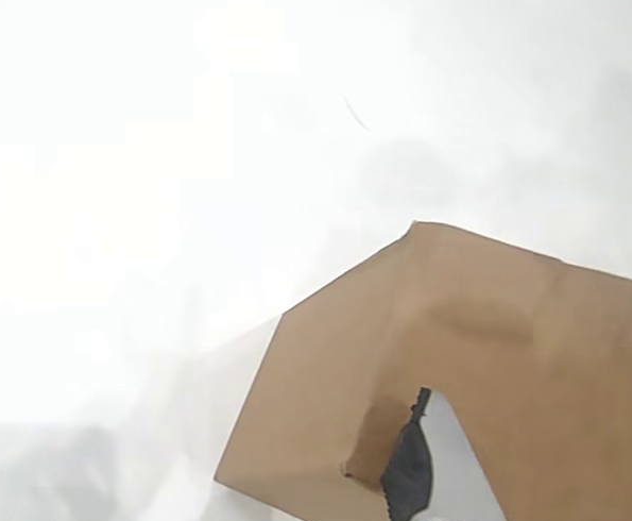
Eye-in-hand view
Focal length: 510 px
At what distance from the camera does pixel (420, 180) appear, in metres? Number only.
0.312
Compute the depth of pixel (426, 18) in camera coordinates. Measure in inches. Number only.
14.8
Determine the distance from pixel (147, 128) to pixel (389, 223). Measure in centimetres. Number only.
13.0
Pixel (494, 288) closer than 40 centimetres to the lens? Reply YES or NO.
YES
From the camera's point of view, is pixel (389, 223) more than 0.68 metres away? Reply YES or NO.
NO
